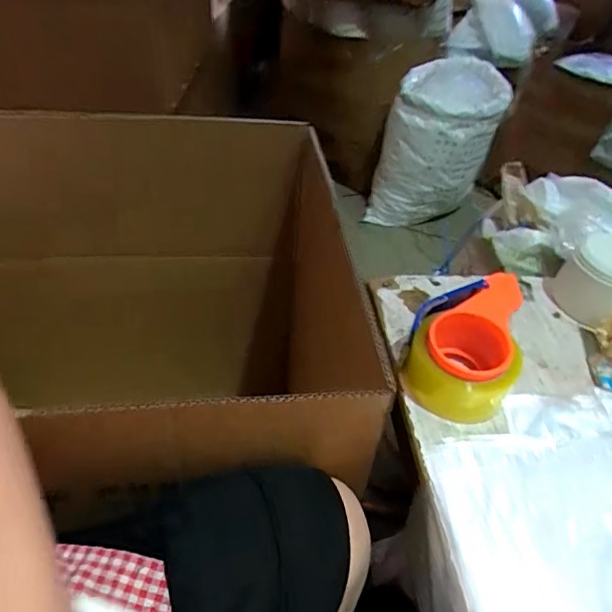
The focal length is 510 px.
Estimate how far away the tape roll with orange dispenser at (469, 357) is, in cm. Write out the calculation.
Edges: (485, 276), (484, 421)
Physical size ≈ 14.8 cm
Size in pixels = √((485 − 484)² + (421 − 276)²) = 145 px
Depth = focal length × physical size ÷ size in pixels = 510 × 14.8 ÷ 145 = 52.1 cm
